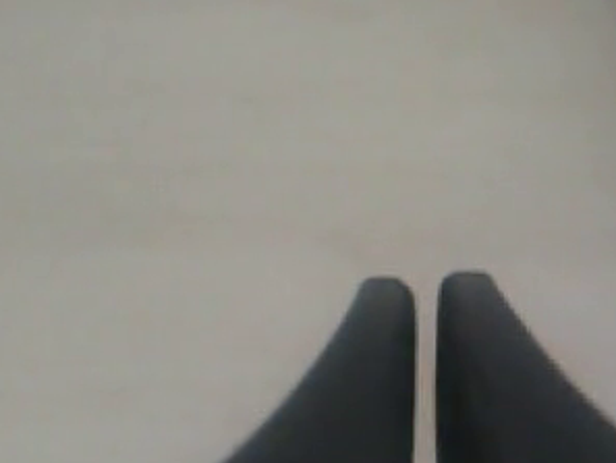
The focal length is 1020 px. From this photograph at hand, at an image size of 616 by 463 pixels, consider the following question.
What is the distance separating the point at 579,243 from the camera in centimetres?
40.2

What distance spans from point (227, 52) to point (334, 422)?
466 millimetres

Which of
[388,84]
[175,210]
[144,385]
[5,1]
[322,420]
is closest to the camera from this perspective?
[322,420]

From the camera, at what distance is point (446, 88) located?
0.50 meters

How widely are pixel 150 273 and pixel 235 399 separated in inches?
2.93

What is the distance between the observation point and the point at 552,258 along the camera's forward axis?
0.40 metres

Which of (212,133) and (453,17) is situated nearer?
(212,133)

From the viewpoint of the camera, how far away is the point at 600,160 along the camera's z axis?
44.4 cm

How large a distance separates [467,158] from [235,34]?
0.17 meters

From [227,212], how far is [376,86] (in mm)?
116

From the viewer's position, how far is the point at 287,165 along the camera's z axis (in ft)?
1.50

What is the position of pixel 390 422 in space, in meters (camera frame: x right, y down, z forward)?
(0.007, 0.015, 0.085)

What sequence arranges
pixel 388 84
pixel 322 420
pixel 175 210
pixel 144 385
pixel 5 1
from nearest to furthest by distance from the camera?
pixel 322 420
pixel 144 385
pixel 175 210
pixel 388 84
pixel 5 1

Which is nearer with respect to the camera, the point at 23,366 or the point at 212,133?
the point at 23,366

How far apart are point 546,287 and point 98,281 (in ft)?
0.56

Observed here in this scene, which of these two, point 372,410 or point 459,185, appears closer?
point 372,410

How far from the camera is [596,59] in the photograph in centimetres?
51.2

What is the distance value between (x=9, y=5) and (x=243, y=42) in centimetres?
14.2

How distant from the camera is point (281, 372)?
0.36m

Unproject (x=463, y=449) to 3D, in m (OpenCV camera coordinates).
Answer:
(0.013, 0.018, 0.088)

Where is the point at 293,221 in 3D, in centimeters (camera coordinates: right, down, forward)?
(-0.6, -0.4, 42.5)

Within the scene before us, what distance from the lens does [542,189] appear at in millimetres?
430

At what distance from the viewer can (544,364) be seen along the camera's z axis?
0.09 m
